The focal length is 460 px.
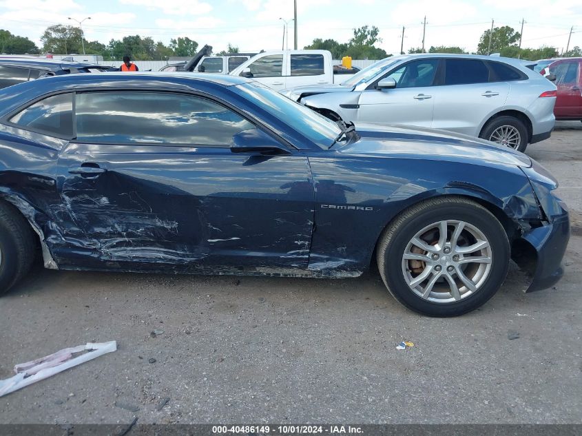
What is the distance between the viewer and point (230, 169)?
2953 mm

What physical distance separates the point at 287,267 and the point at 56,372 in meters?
1.50

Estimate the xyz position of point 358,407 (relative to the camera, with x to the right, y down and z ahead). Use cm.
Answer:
(34, 94, 229)

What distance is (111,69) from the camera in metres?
9.83

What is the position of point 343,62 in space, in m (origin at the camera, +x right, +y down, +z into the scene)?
(2.46, -7.33, 21.61)

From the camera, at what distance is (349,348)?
2.76 meters

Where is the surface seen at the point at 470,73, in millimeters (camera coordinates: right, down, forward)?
(2896, -2339, 7422)

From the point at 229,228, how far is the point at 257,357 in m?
0.84

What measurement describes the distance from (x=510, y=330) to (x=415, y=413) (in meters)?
1.09

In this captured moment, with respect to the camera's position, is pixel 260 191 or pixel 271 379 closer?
pixel 271 379

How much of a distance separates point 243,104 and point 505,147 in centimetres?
213

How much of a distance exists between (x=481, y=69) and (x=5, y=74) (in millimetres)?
7234

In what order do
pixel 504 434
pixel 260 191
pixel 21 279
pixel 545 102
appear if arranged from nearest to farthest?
pixel 504 434 < pixel 260 191 < pixel 21 279 < pixel 545 102

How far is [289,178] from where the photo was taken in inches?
115

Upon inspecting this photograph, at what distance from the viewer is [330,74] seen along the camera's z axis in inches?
473

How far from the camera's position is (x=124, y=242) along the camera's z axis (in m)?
3.16

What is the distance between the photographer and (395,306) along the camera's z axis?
3.24m

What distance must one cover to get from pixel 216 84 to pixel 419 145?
1.49 metres

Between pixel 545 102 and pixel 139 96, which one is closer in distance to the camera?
pixel 139 96

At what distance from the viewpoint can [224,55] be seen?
14977 mm

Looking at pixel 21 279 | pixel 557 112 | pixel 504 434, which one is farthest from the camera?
pixel 557 112

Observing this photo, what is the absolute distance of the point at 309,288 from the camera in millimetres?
3496

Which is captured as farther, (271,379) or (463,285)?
(463,285)
